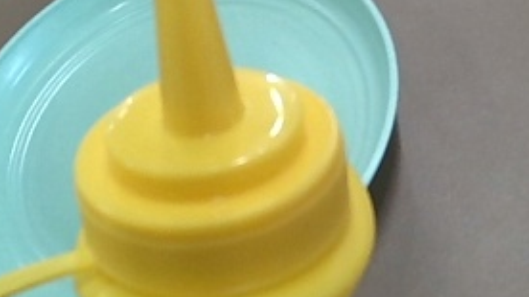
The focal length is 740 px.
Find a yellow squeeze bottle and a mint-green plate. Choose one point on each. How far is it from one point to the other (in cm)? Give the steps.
Yellow squeeze bottle: at (229, 228), depth ≈ 9.8 cm
Mint-green plate: at (298, 22), depth ≈ 34.8 cm
Gap across the image ≈ 5.2 cm
Depth gap = 34.8 - 9.8 = 25.0 cm
Straight-line distance = sqrt(gap across the image^2 + depth gap^2) = sqrt(5.2^2 + 25.0^2) = 25.5 cm
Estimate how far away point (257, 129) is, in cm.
10.5
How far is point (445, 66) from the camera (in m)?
0.327
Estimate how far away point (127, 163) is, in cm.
10.0
